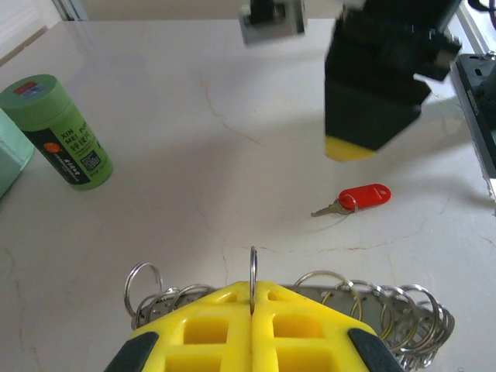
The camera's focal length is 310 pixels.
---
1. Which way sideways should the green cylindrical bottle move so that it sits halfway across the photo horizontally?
right
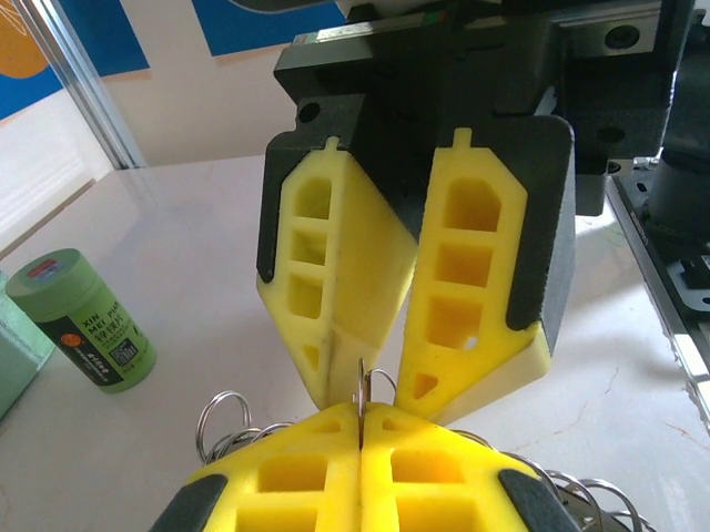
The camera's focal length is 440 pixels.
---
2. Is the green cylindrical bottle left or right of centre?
left
